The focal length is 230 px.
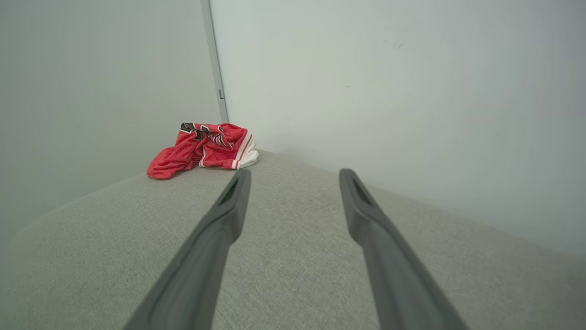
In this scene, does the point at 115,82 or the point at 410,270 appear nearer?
the point at 410,270

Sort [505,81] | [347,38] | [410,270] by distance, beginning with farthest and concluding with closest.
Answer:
[347,38] → [505,81] → [410,270]

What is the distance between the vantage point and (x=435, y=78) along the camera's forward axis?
440 millimetres

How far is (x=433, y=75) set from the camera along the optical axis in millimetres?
441

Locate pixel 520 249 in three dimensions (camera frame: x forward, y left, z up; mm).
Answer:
(278, -301, -114)

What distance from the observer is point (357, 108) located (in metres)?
0.56

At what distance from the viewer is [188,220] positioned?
328 millimetres

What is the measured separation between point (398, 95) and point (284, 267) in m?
0.44

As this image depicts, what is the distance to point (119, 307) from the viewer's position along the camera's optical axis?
22.0 cm

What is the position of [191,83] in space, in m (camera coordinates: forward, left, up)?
(0.799, 0.362, 0.287)

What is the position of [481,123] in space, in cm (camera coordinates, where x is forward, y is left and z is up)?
(41.3, -36.2, 7.4)

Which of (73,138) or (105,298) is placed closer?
(105,298)

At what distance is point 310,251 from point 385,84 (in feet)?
1.36

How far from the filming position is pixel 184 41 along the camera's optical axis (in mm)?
742

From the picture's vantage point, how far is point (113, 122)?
2.161ft

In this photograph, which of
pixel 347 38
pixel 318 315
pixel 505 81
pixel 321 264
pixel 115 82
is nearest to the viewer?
pixel 318 315

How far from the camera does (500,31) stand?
35.8 cm

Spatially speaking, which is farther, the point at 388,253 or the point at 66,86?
the point at 66,86

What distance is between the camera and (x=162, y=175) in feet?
1.49

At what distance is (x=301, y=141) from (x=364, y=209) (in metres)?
0.65

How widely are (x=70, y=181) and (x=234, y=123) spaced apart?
21.71 inches

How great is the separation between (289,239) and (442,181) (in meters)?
0.40

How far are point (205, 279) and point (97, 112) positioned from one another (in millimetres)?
794
